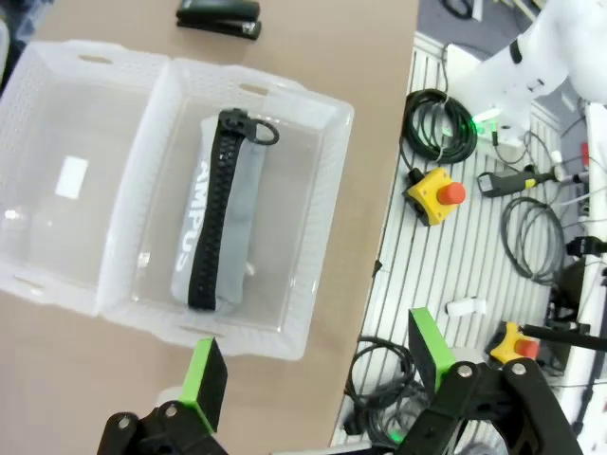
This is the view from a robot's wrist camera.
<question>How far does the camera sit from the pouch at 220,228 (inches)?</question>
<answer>Around 12.2 inches</answer>
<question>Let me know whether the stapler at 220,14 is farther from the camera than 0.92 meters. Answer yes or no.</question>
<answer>No</answer>
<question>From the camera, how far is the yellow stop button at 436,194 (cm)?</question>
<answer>Around 55.8 centimeters</answer>
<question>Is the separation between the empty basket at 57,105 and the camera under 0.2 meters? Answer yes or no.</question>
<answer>No</answer>
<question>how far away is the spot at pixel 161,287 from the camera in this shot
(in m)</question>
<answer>Around 0.378 meters</answer>
